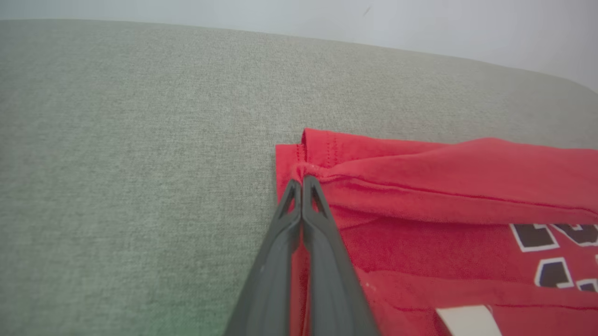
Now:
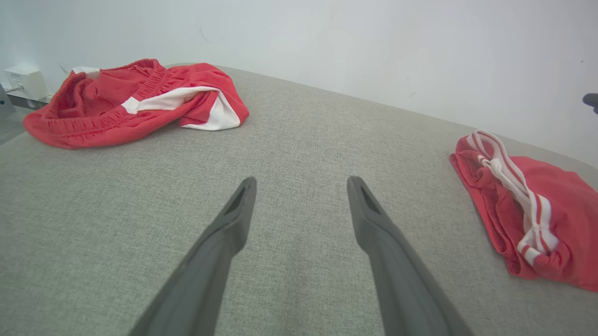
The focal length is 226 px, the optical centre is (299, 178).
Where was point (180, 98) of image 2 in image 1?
out of view
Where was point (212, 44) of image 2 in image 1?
out of view
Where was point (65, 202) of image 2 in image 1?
out of view
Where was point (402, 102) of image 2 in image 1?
[354, 26]
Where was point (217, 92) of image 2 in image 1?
out of view
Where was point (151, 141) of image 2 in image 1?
out of view
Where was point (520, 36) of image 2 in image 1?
out of view
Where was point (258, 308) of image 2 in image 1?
out of view
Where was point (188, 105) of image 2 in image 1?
out of view
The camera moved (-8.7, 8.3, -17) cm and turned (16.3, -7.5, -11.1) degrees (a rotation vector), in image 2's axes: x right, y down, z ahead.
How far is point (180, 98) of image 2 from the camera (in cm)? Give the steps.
In image 1: out of view, so can't triangulate
Estimated depth ≈ 23.9 cm
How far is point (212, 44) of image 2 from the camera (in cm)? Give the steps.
In image 1: out of view, so can't triangulate
Estimated depth ≈ 58.8 cm
